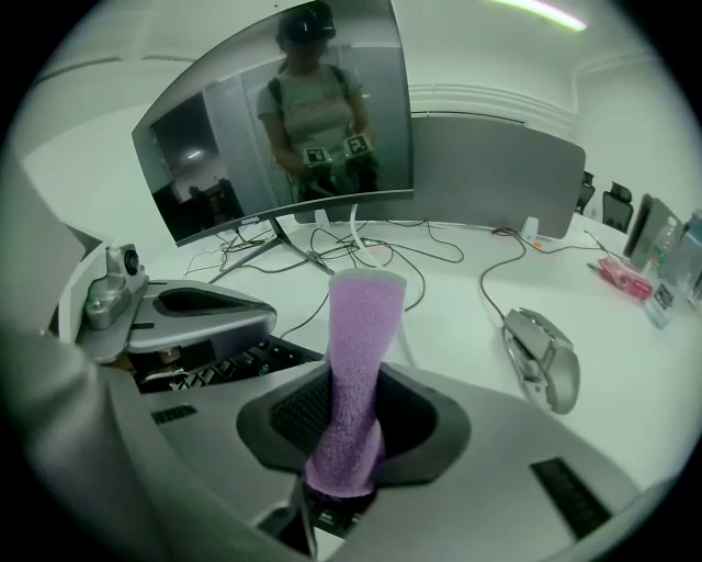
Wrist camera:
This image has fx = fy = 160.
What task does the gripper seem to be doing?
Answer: Picking up or moving a cloth
How far into the scene is the spot at 483,158, counting from the camera (meters)?
Answer: 0.24
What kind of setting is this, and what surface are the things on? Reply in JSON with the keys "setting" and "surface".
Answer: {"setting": "office", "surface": "white desk"}
In this photo, does the purple cloth at 359,340 lie less than 0.07 m from the point the shot was taken from? Reply YES or NO.
Answer: NO
Between the spot at 427,296 and the spot at 360,281, which is further from where the shot was taken?
Answer: spot at 427,296
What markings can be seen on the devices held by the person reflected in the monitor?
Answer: They have black and white square marker patterns on them.
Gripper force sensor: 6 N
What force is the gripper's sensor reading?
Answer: 6 N
Depth of the spot at 303,238 minus depth of the spot at 502,323 (meters)?
Answer: 0.28
